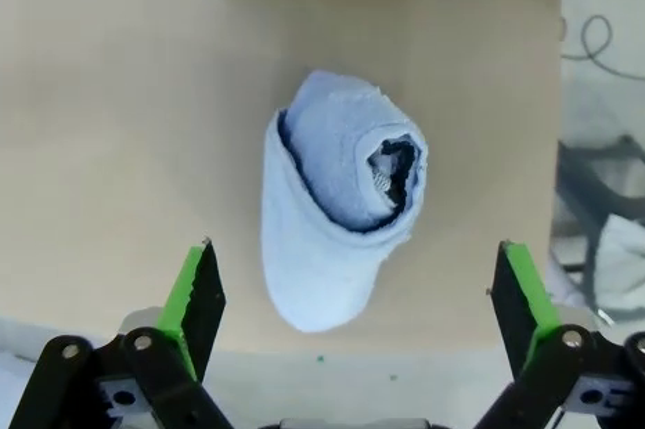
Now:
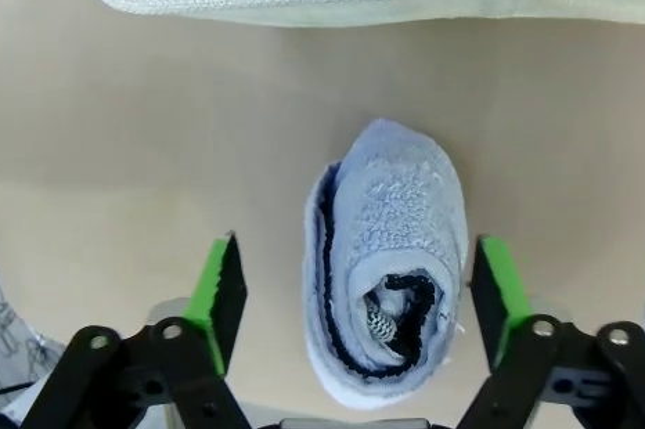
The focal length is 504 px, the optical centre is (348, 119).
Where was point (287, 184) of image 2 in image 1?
[236, 134]
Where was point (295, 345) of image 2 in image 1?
[248, 283]
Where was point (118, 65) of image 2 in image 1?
[73, 37]
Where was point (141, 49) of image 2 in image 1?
[97, 21]
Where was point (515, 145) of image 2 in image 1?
[430, 88]
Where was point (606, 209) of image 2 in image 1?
[509, 138]
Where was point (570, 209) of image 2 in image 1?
[479, 139]
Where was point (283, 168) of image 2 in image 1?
[232, 119]
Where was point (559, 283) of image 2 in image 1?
[475, 203]
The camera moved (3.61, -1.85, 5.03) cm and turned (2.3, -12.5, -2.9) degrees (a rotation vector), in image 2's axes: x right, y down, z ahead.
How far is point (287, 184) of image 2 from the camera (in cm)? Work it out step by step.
Same point in image 1: (236, 134)
Lens distortion: small
With the camera's turn undone = (236, 134) rotated by (-2.3, 12.5, 2.9) degrees = (347, 151)
Shift in x = 347 - 287 = 60 px
Pixels from centre = 347 - 348 = -1 px
Depth = (focal length × move right - pixels from centre × move ahead) / shift = (504 × 3.61 - (-1) × 5.03) / 60 = (1819.44 - (-5.03)) / 60 = 1824.47 / 60 = 30.4 cm
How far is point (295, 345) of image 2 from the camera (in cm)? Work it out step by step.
Same point in image 1: (248, 283)
Lens distortion: too large to triangulate
Depth by eye ≈ 33.9 cm
